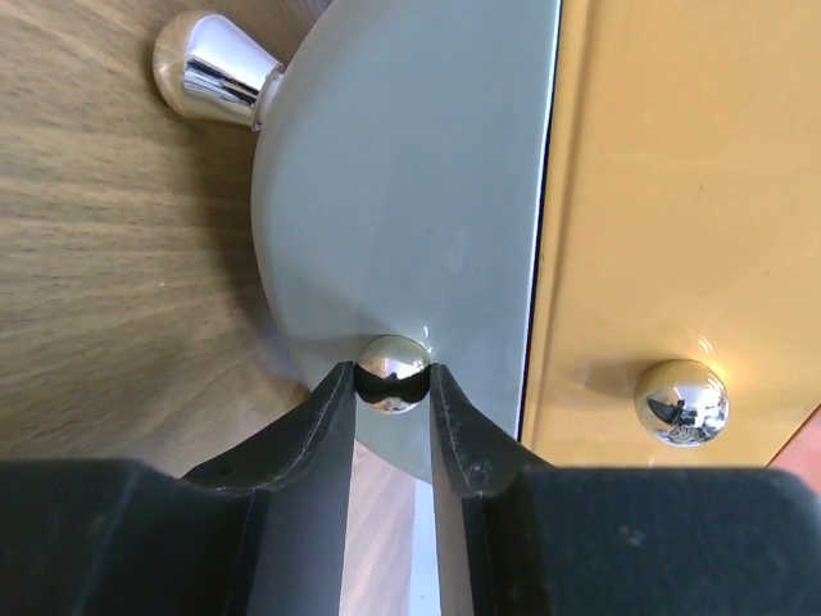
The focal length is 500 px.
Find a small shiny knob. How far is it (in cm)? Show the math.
Pixel: (683, 403)
Edges: (681, 361), (681, 445)
Size in pixels = 445 - 361 = 84 px
True size ≈ 2.2 cm
Depth = focal length × true size / size in pixels = 500 × 2.2 / 84 = 13.1 cm
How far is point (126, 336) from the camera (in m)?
0.121
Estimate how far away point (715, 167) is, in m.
0.097
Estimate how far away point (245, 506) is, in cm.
5.2
